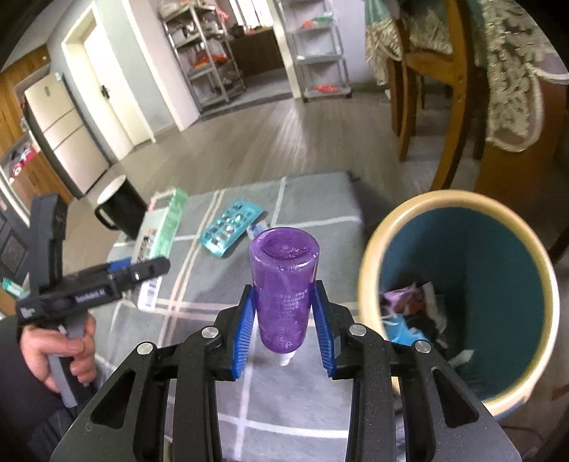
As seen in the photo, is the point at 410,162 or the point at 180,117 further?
the point at 180,117

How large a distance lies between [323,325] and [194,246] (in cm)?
28.9

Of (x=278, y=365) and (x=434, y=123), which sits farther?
(x=434, y=123)

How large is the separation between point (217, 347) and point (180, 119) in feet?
7.398

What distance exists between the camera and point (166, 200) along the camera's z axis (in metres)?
0.211

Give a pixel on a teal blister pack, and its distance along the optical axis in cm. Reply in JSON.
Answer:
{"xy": [231, 228], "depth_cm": 31.6}

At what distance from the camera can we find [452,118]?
11.83 inches

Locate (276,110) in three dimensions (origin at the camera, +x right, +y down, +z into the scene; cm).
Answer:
(-5.7, -83.0, 136.7)

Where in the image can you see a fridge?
(66, 135)

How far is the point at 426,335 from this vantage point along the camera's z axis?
252 mm

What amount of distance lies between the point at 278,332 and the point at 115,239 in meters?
1.278

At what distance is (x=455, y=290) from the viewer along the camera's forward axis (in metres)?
0.302

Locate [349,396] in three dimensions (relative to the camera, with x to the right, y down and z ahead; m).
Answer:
(0.057, 0.144, 0.146)

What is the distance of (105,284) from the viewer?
0.122 metres

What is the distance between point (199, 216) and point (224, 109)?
6.312 feet

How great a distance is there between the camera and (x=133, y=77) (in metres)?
1.345

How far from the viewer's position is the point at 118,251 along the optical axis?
38.2 centimetres

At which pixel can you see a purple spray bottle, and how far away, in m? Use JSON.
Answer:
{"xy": [283, 282], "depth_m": 0.097}

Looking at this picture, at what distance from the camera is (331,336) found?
7.6cm

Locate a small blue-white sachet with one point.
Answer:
(257,226)
